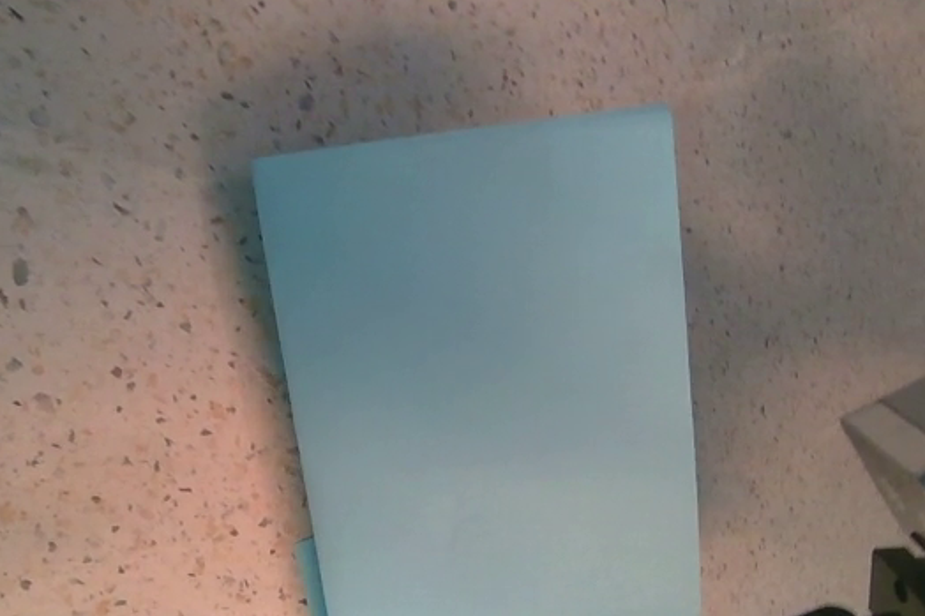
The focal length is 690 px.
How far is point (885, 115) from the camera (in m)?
0.373
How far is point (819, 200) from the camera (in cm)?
33.9
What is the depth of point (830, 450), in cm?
36.6
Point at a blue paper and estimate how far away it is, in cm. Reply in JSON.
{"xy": [479, 286], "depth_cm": 15.8}
